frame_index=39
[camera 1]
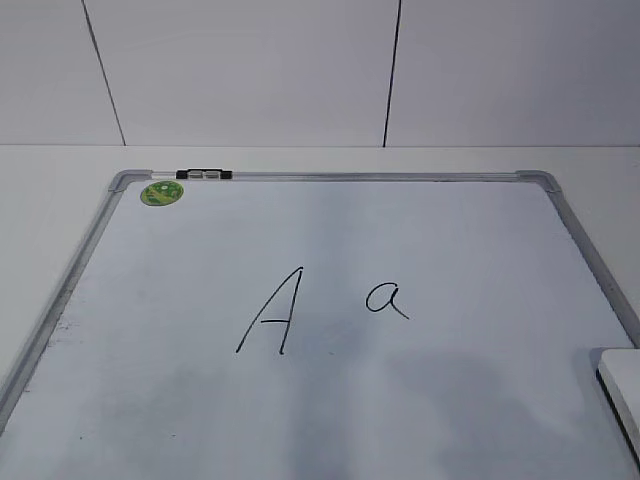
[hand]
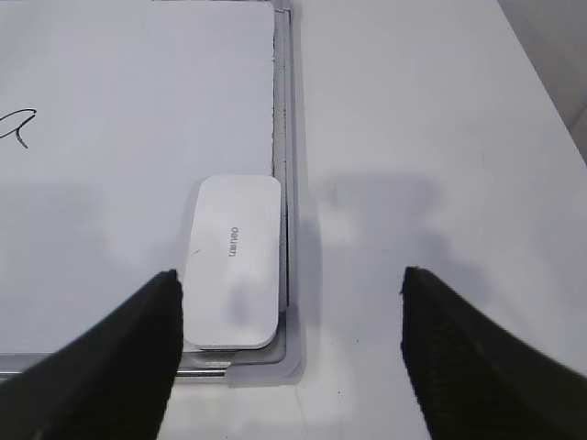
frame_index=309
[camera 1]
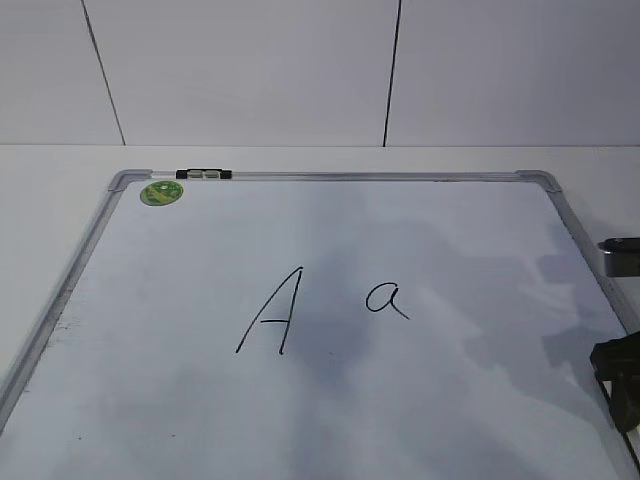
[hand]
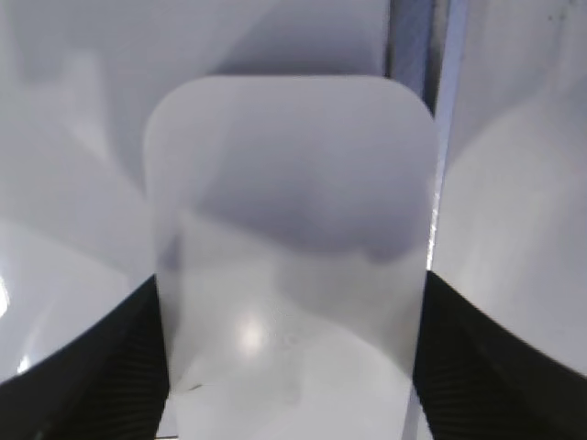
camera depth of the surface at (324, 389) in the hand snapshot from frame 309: 11.1 cm
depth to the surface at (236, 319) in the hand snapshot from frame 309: 10.4 cm
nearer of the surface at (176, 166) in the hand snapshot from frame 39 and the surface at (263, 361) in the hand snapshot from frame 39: The surface at (263, 361) in the hand snapshot from frame 39
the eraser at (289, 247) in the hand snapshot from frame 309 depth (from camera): 9.9 cm
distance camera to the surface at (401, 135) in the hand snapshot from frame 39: 41.9 cm
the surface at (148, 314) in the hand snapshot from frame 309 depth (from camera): 9.5 cm
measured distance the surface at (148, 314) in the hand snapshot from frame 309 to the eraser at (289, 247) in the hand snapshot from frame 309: 3.3 cm
